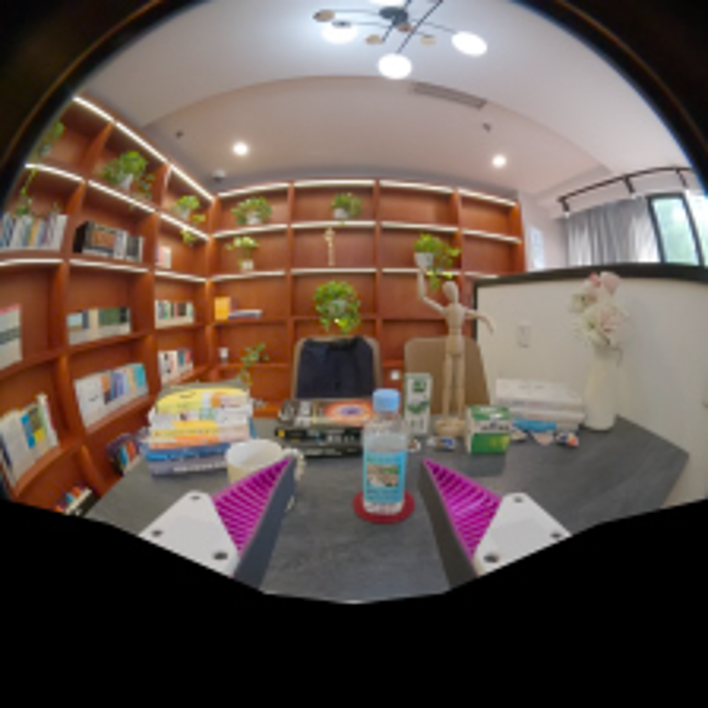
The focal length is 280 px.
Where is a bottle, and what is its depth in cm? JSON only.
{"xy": [384, 440], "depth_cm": 30.3}
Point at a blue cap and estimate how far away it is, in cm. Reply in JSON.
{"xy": [384, 399], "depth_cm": 30.0}
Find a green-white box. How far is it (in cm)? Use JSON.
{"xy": [488, 425], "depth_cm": 44.7}
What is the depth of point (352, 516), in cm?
31.9
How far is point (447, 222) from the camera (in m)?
2.41
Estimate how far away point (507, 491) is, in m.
0.33
